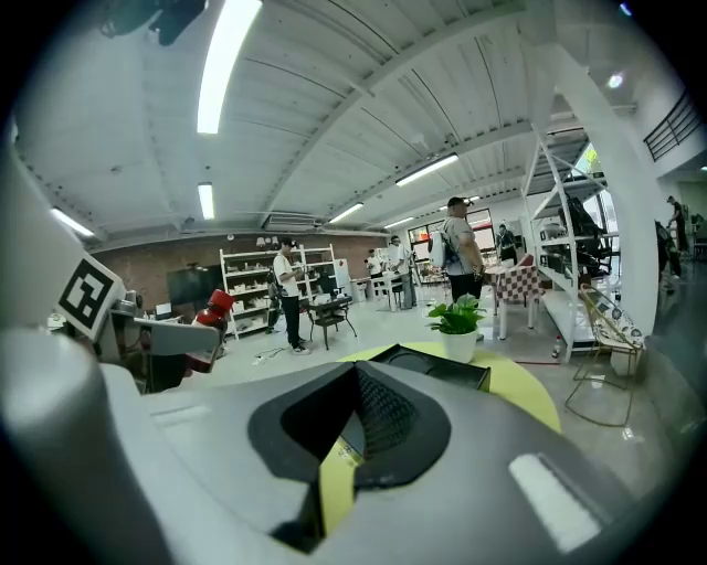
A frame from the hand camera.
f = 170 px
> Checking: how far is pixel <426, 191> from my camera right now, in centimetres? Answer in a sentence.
From the lens, pixel <426, 191> is about 368.6 centimetres away.
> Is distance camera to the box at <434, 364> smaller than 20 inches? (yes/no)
Yes
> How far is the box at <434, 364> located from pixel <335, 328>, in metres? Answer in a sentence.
A string stretched from the box at <434, 364> to pixel <335, 328> would measure 2.783 metres.
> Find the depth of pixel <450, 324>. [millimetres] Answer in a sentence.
Pixel <450, 324> is at a depth of 394 millimetres.
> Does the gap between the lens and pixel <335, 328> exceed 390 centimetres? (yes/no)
No
